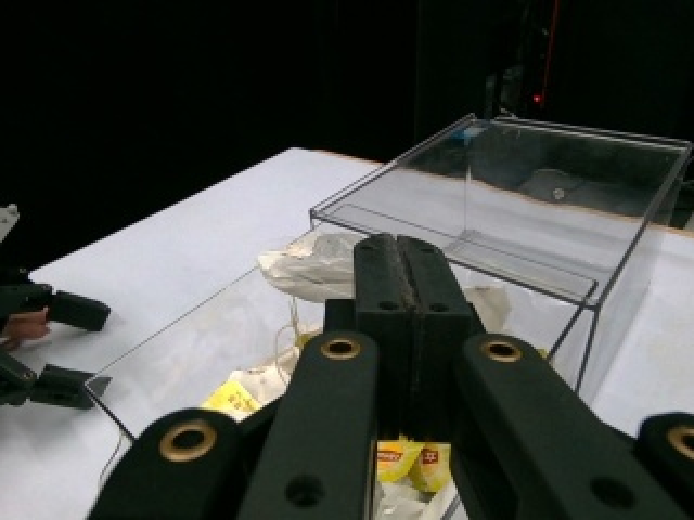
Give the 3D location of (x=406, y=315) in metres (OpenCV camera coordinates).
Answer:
(0.010, 0.009, 0.081)

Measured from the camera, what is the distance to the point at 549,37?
1751 mm

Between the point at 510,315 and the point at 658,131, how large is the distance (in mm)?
1491

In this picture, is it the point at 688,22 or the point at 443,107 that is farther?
the point at 443,107

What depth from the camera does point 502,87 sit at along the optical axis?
1.79 m

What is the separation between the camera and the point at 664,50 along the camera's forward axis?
1.29 meters

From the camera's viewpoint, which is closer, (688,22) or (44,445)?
(44,445)

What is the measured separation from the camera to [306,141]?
1.48 m

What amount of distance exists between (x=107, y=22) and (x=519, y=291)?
1046mm

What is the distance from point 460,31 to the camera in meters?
1.44

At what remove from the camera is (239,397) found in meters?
0.22

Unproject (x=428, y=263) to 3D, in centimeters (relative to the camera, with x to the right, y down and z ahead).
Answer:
(1.7, 0.1, 9.9)

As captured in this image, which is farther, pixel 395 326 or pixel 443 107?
pixel 443 107

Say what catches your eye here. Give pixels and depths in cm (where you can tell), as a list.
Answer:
- packets (406, 456): 19.1 cm
- box (634, 217)

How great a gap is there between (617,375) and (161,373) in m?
0.26

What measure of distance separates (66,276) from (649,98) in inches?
61.85

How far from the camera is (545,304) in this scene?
0.701 ft

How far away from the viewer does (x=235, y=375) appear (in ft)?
0.77
